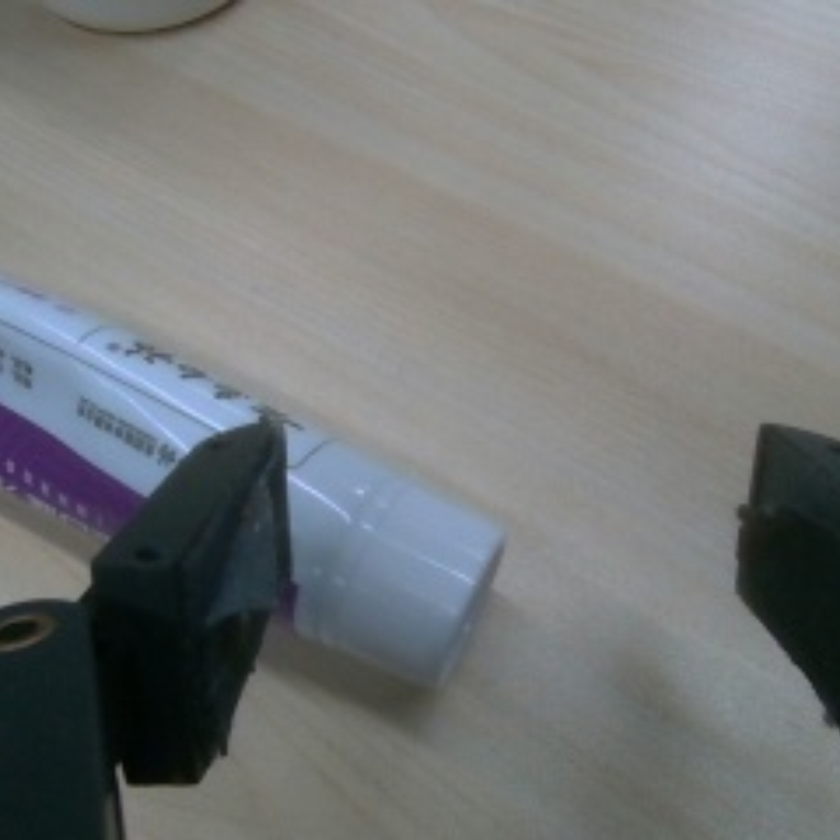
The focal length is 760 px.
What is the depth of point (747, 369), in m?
0.158
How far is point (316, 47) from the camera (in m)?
0.211
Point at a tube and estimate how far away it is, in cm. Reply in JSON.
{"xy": [29, 390], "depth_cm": 12.6}
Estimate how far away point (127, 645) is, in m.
0.064
